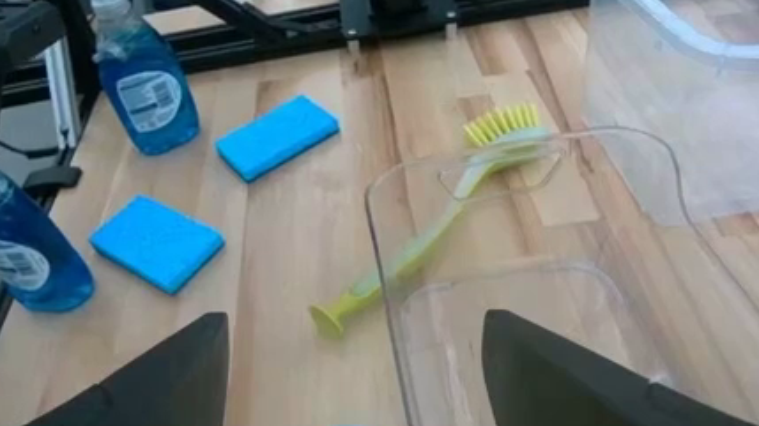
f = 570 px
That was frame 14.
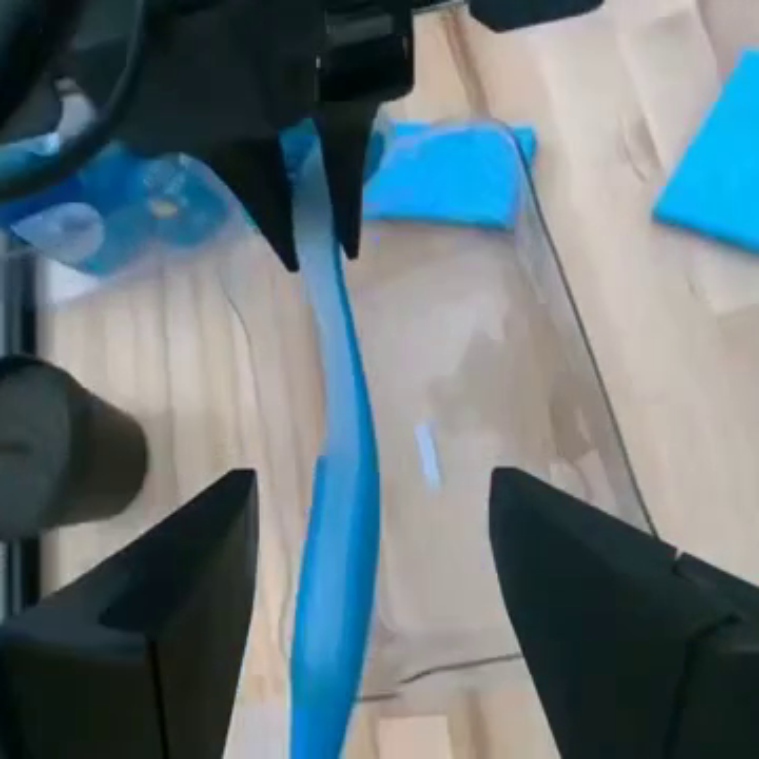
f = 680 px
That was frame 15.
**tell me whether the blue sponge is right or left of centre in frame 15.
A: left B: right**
B

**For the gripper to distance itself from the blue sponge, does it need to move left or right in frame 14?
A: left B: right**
B

